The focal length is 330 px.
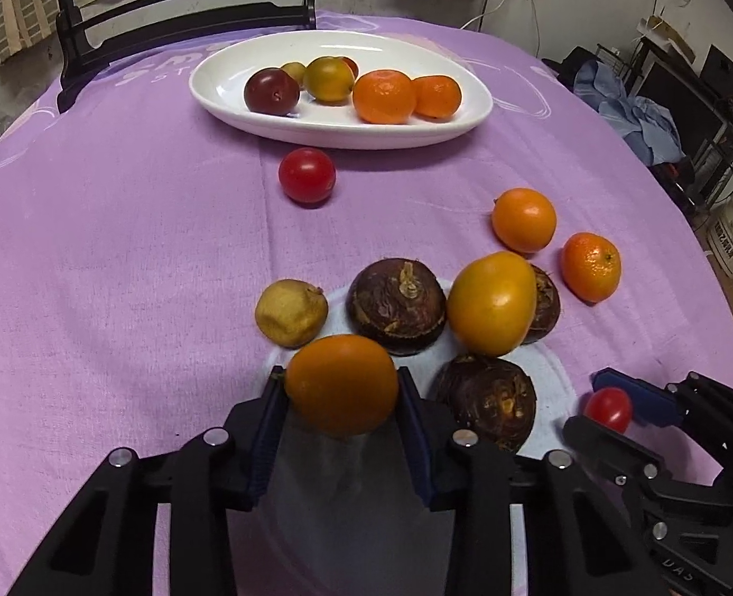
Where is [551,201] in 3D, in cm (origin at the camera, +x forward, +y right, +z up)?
(21.4, 14.4, 7.3)

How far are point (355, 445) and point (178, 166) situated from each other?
0.194 meters

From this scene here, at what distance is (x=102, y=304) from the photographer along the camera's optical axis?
12.1 cm

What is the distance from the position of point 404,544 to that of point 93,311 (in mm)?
173

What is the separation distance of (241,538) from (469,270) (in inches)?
5.18

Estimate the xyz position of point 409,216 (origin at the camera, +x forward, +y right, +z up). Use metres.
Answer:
(0.177, 0.024, 0.046)

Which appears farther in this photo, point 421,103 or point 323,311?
point 421,103

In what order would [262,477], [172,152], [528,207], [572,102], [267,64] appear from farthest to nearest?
[572,102]
[267,64]
[172,152]
[528,207]
[262,477]

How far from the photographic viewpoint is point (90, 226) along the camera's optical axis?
0.141m

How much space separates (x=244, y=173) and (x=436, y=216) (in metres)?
0.117

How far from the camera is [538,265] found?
17.7 cm

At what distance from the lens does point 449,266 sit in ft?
0.536

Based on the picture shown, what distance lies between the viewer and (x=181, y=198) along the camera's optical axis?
0.529 feet

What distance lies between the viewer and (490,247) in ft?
0.578

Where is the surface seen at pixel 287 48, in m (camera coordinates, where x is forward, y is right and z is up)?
(0.266, -0.078, 0.268)

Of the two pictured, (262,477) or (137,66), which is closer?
(262,477)

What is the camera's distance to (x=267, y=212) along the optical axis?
16.3 centimetres

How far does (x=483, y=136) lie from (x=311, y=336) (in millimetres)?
231

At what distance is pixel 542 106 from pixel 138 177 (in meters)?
0.422

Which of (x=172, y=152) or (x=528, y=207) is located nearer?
(x=528, y=207)

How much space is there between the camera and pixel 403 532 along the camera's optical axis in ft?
0.322

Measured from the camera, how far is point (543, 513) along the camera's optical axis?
0.185 feet

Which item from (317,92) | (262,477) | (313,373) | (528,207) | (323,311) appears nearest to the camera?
(262,477)
